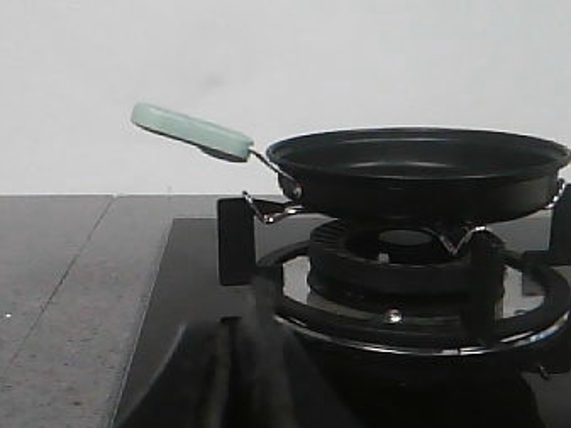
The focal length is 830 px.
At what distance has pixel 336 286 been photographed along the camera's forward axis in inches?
17.62

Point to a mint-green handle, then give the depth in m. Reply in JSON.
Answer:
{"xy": [188, 129], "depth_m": 0.372}

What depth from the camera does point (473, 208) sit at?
386 millimetres

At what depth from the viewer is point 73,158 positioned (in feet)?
2.389

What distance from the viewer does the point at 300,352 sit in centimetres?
11.1

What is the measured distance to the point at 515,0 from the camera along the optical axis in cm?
71.0

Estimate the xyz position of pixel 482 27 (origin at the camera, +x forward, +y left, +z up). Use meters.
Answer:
(0.716, -0.167, 0.159)

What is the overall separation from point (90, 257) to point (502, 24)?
1.315 feet

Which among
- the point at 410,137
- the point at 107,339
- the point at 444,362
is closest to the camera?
the point at 444,362

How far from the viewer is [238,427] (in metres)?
0.107

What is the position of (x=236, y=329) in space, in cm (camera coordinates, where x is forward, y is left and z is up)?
(12.4, 0.7, -1.7)

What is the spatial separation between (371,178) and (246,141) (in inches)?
2.42

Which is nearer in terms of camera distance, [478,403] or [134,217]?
[478,403]

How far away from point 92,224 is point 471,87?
1.134ft

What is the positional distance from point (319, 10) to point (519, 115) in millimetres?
199

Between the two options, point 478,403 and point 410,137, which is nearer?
point 478,403

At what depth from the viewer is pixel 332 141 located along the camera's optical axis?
52.7 cm

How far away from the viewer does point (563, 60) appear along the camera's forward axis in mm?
728
